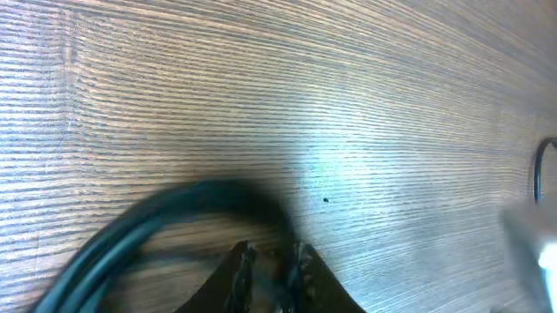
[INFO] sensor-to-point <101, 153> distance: 10.8 centimeters
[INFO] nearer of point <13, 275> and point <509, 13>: point <13, 275>
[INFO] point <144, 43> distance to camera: 11.3 centimeters
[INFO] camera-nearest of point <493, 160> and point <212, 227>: point <212, 227>
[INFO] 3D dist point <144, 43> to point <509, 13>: 34.4 centimeters
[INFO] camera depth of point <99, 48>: 10.5 centimeters
